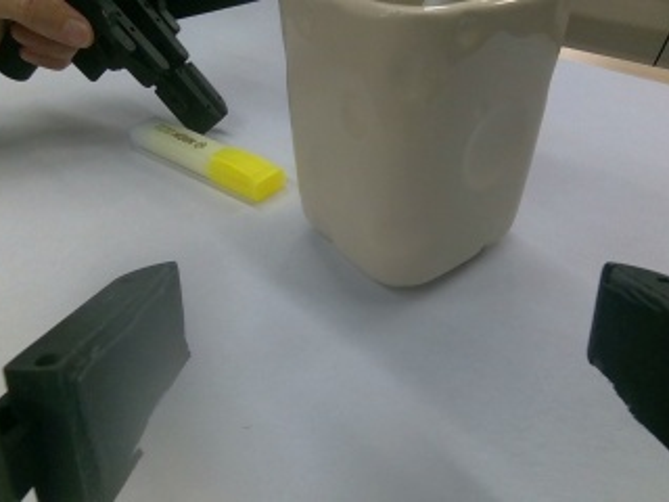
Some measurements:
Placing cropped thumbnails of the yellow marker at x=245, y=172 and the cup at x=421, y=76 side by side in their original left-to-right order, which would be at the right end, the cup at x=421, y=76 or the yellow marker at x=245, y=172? the cup
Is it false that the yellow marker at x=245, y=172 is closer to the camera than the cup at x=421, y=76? yes
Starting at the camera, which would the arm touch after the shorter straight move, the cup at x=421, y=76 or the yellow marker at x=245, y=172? the cup
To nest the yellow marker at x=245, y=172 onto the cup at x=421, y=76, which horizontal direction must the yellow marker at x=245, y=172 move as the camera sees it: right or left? right
